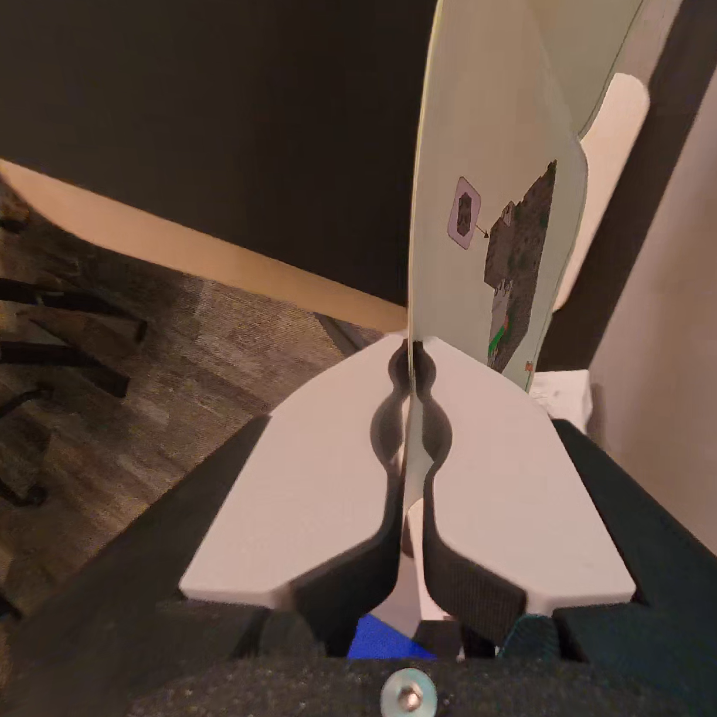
[request] What is the depth value of the surface at column 49, row 626? Reply in plain English.
[reply] I'd say 63 mm.
[request] Where along the depth axis is the surface at column 319, row 152, counting from the camera? Reply in plain English.
[reply] The surface at column 319, row 152 sits about 228 mm away.
[request] Find the depth of the surface at column 524, row 350. Reply in plain English.
[reply] That's 217 mm.
[request] depth of the surface at column 437, row 295
Reply in plain English.
[reply] Somewhere near 136 mm.
[request] I want to know how far the surface at column 508, row 529 is from the camera. Reply in plain English.
[reply] It's about 69 mm away.
[request] which of the surface at column 563, row 578 and the surface at column 654, row 234 does the camera see from farther away
Reply in plain English.
[reply] the surface at column 654, row 234
